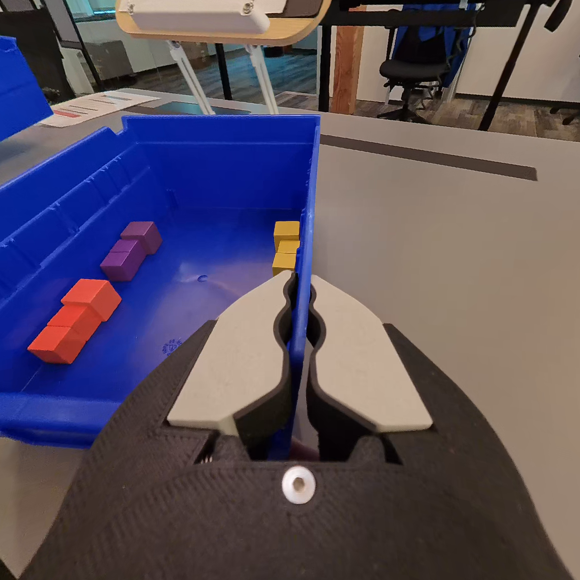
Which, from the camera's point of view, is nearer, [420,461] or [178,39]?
[420,461]

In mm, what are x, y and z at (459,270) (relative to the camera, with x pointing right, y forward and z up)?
(167, 263, 19)

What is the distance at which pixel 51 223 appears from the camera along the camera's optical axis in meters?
0.220

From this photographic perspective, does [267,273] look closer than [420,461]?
No

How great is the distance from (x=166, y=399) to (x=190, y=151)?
0.317 m

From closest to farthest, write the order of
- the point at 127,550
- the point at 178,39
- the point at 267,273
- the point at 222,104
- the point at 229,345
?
the point at 127,550 → the point at 229,345 → the point at 267,273 → the point at 178,39 → the point at 222,104

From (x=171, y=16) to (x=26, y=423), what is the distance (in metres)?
0.456

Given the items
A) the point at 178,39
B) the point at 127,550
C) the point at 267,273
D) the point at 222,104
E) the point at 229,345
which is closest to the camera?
the point at 127,550

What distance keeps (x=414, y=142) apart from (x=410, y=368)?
1.778 ft

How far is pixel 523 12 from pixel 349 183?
4347mm

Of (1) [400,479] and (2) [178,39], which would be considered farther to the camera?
(2) [178,39]

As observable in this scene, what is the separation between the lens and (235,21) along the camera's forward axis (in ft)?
1.037

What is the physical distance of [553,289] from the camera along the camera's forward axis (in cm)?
24.0

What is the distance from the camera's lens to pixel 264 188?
0.337 m

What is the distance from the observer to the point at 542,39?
9.504 feet

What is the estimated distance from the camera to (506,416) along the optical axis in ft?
0.556

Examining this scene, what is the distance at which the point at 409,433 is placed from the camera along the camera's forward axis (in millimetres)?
62

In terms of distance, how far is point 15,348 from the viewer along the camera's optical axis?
193mm

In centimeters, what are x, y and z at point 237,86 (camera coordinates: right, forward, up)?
(-79.0, 425.1, 310.0)

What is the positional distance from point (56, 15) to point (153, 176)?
1598 millimetres

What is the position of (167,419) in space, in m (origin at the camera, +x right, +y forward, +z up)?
(-0.029, 0.065, -0.031)

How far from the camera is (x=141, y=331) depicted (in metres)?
0.227

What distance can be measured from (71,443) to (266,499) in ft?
0.455
